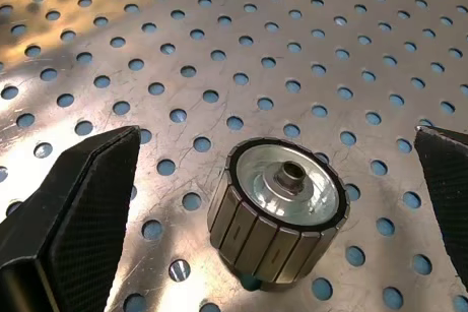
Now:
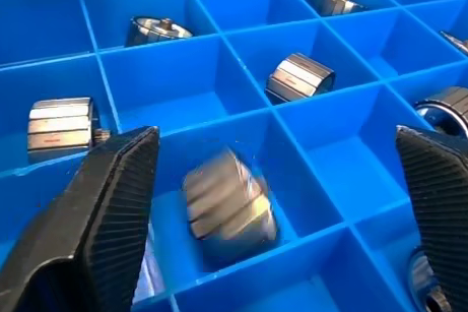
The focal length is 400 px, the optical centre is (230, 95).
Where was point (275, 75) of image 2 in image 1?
out of view
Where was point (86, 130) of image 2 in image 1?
out of view
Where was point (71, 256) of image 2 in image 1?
on the gripper
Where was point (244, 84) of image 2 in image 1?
out of view
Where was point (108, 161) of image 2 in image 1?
on the gripper
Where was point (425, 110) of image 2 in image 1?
out of view
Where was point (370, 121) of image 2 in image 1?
out of view
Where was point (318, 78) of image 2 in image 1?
out of view
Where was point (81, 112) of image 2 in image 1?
out of view
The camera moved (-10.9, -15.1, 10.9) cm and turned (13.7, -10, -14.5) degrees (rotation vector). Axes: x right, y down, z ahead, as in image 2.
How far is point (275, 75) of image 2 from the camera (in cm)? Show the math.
Same point in image 1: out of view, so can't triangulate
Depth by eye: about 17.0 cm
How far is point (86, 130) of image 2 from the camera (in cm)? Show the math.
Same point in image 1: out of view, so can't triangulate
Depth by eye: about 13.6 cm
